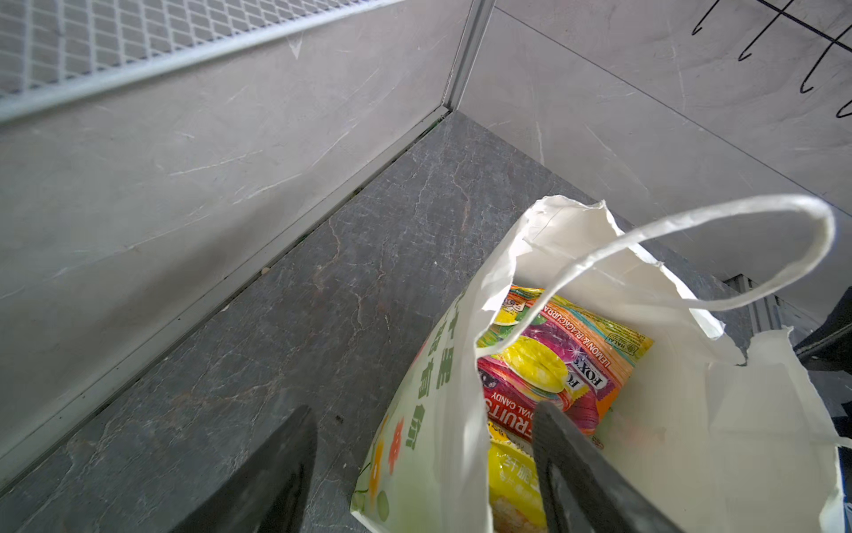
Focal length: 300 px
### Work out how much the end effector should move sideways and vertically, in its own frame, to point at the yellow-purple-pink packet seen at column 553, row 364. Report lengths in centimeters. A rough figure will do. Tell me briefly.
Shift 10 cm right and 9 cm down.

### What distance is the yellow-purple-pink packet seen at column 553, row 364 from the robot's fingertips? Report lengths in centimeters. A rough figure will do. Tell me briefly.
Distance is 17 cm.

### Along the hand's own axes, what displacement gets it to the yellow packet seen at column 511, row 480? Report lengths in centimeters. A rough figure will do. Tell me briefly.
I'd say 6 cm right, 12 cm down and 5 cm forward.

